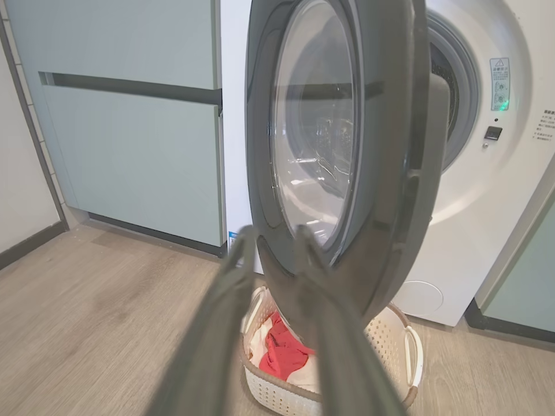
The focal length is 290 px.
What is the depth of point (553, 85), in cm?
40.5
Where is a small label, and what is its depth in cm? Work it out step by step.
Location: (500, 62)
Opposite edges: (500, 58), (500, 110)
Apparent size = 110 - 58 = 52 px
Real size ~ 8.1 cm
Depth = focal length * real size / apparent size = 290 * 8.1 / 52 = 45.2 cm
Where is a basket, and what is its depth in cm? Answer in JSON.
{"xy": [392, 335], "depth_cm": 55.5}
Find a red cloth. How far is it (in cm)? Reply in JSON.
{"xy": [287, 356], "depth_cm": 50.7}
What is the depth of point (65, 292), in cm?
74.3
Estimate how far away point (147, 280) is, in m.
0.802
